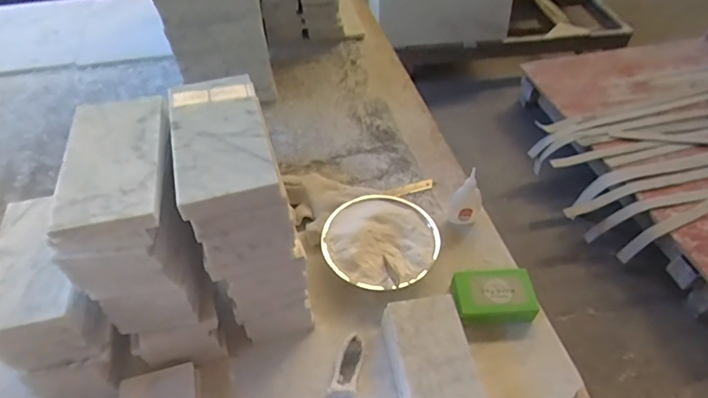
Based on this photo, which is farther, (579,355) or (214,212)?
(579,355)

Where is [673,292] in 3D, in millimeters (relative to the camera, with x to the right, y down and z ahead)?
(958, 279, 1417)

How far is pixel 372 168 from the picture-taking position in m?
0.776

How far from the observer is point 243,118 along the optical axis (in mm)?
410

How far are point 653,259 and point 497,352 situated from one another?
3.903 feet

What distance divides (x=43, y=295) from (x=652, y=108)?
2177mm

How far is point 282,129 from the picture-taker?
830mm

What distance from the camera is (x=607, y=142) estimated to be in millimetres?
1749

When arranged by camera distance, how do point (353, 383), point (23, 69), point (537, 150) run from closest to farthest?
point (353, 383), point (23, 69), point (537, 150)

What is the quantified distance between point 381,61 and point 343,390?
0.700 m

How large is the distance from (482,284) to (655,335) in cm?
112.7

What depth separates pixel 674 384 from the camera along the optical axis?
4.268ft

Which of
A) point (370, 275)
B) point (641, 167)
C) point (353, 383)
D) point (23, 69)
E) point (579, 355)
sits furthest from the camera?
point (641, 167)

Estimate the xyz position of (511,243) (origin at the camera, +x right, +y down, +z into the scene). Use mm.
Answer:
(570, 161, 1703)

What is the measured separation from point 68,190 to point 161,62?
2.291 feet

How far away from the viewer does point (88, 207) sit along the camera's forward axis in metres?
0.357

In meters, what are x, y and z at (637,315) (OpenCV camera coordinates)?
(0.858, 0.353, 1.427)

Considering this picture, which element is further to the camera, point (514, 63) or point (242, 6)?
point (514, 63)

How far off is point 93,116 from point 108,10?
87.9cm

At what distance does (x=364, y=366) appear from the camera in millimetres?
532

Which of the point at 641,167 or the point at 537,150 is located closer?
the point at 641,167

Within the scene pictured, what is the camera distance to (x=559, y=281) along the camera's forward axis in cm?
155.7

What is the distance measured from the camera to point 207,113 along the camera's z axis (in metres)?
0.420
